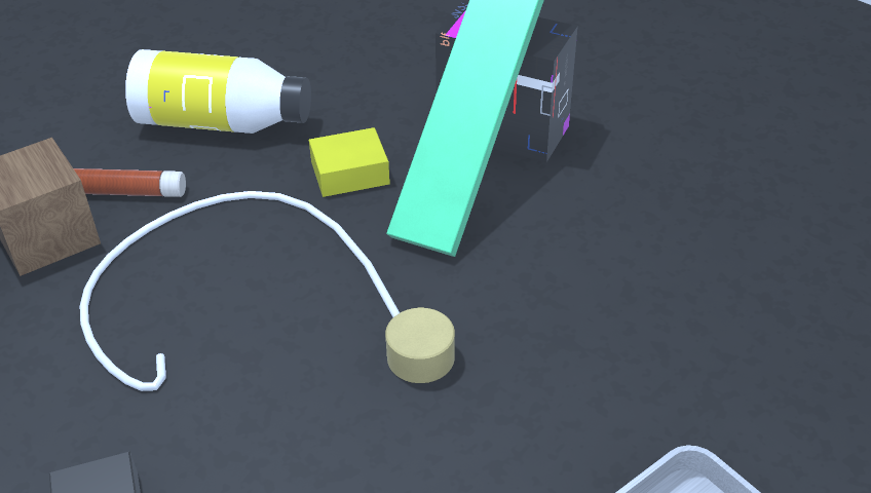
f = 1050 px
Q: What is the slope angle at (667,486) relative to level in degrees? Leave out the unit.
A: 1
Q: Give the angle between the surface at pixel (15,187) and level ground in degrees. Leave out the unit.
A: 0
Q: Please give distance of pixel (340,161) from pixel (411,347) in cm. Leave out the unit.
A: 16
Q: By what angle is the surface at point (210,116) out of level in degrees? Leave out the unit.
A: 86
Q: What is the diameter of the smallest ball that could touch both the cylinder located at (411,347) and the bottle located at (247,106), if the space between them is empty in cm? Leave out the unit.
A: 19
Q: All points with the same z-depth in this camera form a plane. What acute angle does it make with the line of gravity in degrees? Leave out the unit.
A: 43
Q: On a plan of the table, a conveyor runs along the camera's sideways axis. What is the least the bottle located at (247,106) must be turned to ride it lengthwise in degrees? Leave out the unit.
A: 9
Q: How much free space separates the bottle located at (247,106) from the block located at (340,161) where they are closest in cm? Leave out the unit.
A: 2
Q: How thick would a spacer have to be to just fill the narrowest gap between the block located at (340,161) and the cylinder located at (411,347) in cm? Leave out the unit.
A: 13
